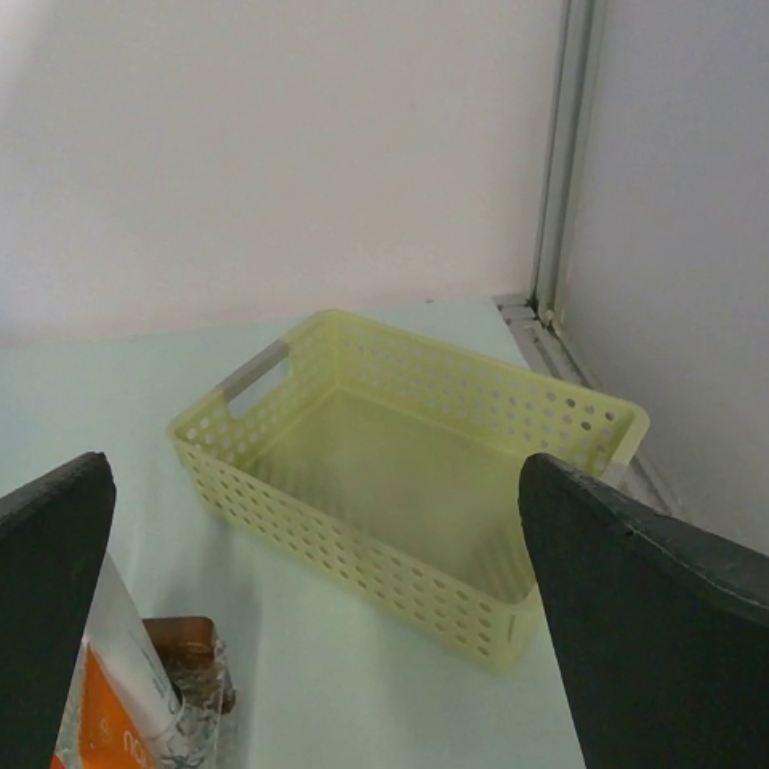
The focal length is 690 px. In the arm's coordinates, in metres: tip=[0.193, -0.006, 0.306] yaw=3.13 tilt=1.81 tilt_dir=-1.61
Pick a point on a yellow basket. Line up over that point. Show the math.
Yellow basket: at (415, 465)
Spot straight below the gripper: below the image
Gap right in the image ~ 0.051 m
Gap up in the image ~ 0.302 m
Image right, in the arm's axes = (cos(yaw), sin(yaw)) = (cos(3.13), sin(3.13)) = (-1.000, 0.012)
Image up, in the arm's axes = (-sin(yaw), cos(yaw)) = (-0.012, -1.000)
Move = gap right * image right + gap up * image up = 0.051 * (-1.000, 0.012) + 0.302 * (-0.012, -1.000) = (-0.055, -0.301) m
Target = tip + move = (0.193, -0.006) + (-0.055, -0.301) = (0.138, -0.307) m
Distance to move = sqrt((-0.055)**2 + (-0.301)**2) = 0.306 m
Lined up before the move (within 0.02 m)? 0.306 >= 0.02, so no
